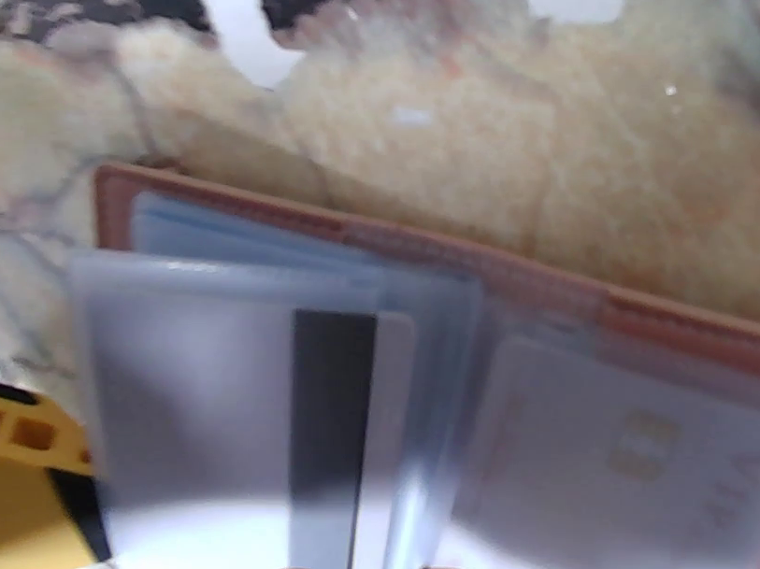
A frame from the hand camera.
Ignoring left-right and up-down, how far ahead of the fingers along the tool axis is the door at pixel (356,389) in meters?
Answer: Not visible.
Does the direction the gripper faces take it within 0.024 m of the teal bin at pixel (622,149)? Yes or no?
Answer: Not visible.
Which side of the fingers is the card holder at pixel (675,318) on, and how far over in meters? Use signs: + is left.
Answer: -0.041
